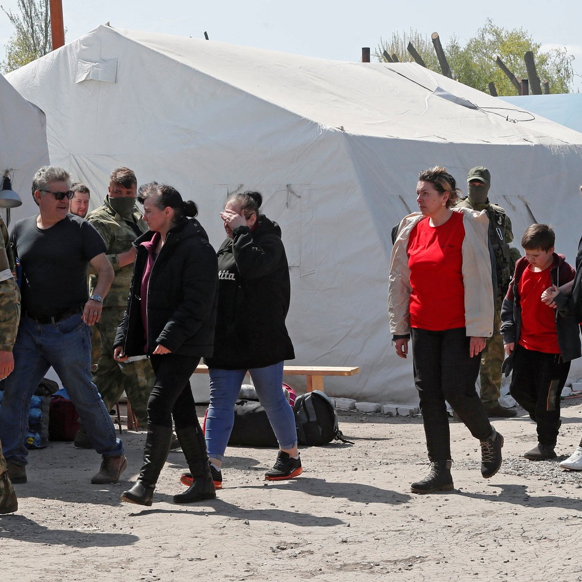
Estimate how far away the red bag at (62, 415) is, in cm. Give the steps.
Edge pixels: (60, 395), (60, 441)
Actual size: about 33.5 cm
Size in the image = 441 - 395 = 46 px
Focal length: about 2230 px
Depth = focal length * actual size / size in the image = 2230 * 33.5 / 46 = 1624.0 cm
